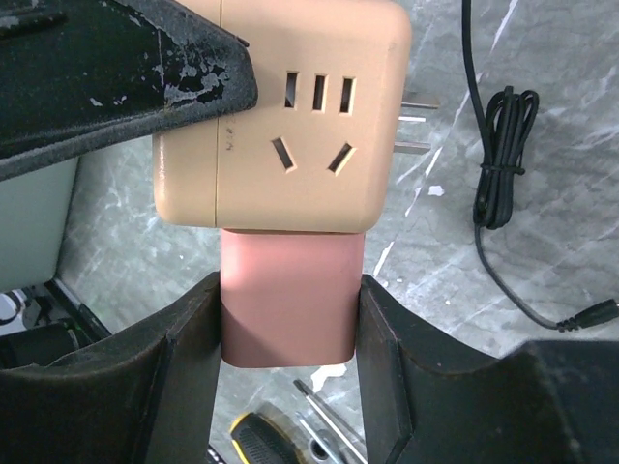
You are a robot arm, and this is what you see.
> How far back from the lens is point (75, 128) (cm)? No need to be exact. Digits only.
8
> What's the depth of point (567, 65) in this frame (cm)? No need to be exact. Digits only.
19
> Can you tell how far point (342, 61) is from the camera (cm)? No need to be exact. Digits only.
9
